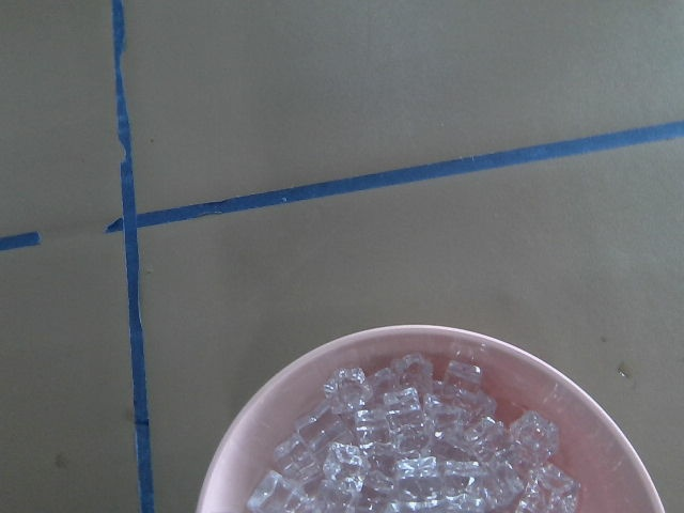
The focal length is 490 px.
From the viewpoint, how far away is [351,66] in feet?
1.138

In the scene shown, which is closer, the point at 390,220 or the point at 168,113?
the point at 390,220

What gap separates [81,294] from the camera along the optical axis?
35.5 centimetres

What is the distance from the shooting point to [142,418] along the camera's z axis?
0.337 metres

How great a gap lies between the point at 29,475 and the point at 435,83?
391 millimetres

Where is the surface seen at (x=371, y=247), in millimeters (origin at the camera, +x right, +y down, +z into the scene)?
(19, -5, 330)

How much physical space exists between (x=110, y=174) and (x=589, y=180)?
13.06 inches

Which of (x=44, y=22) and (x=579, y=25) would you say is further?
(x=44, y=22)

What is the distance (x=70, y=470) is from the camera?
340mm

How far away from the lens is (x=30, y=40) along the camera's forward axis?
38.8 centimetres

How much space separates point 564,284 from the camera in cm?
31.0

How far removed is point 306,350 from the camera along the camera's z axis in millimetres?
327

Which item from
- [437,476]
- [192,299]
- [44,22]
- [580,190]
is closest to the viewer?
[437,476]

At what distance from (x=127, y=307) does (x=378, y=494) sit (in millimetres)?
211

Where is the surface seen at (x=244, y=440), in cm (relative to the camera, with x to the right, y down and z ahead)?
(-4.8, 9.0, 23.8)

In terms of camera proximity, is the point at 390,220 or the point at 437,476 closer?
the point at 437,476

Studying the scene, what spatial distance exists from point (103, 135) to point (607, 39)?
359 millimetres

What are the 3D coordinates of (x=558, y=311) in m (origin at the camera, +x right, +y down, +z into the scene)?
(0.134, 0.035, 0.308)

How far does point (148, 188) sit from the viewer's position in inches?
14.07

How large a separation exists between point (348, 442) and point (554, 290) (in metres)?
0.157

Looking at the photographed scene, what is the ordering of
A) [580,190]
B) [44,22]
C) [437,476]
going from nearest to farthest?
[437,476], [580,190], [44,22]

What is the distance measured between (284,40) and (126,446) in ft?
1.000

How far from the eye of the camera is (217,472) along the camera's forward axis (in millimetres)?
227
